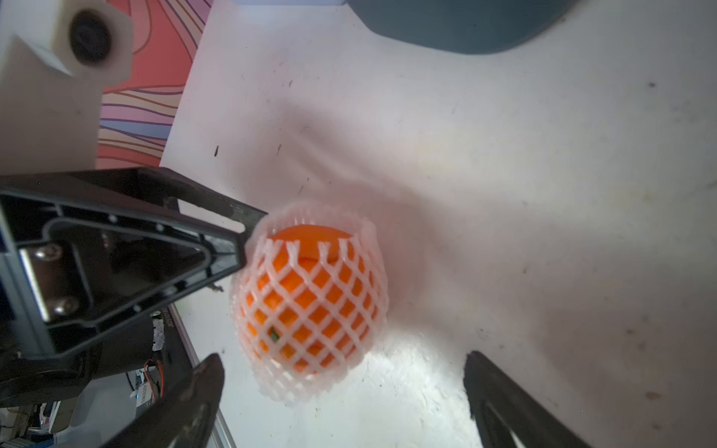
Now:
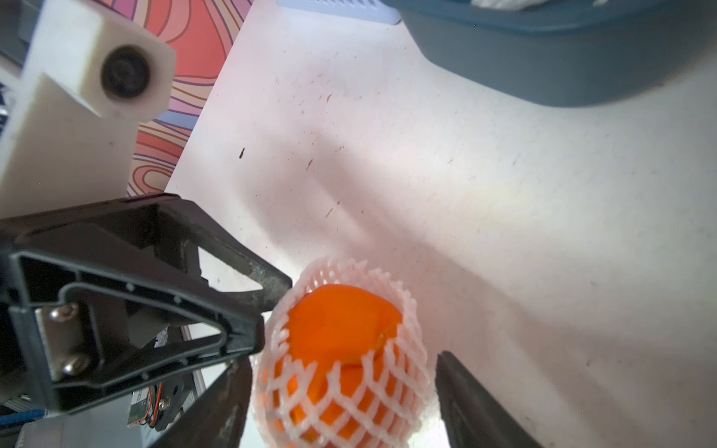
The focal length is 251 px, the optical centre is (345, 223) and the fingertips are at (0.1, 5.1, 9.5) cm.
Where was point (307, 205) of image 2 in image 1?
[284, 184]
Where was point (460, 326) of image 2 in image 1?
[420, 265]
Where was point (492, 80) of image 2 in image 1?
[427, 38]
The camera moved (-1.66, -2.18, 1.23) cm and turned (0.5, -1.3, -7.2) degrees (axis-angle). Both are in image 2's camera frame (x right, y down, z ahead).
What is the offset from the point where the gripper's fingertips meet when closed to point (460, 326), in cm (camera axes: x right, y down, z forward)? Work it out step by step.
Match in image 1: (420, 265)
Lens distortion: small
Corrected for the turn = (420, 265) rotated by (-0.5, 1.3, 7.2) degrees = (420, 277)
Shift in y = 277 - 326 = -49 px
Pixels from centre = 277 - 223 = 54 px
Depth = (focal length * move down - pixels from centre * move ahead) / shift = (251 * (-2.18) - 54 * 1.23) / (-49) = (-547.18 - 66.42) / (-49) = -613.6 / (-49) = 12.5 cm
Right of the camera ≈ 5.7 cm
Down from the camera ≈ 4.8 cm
Offset = (right, down, depth) - fingertips = (5.7, 4.8, 12.5) - (0.1, 5.1, 9.5) = (5.6, -0.3, 3.0) cm
Between the fingers? no
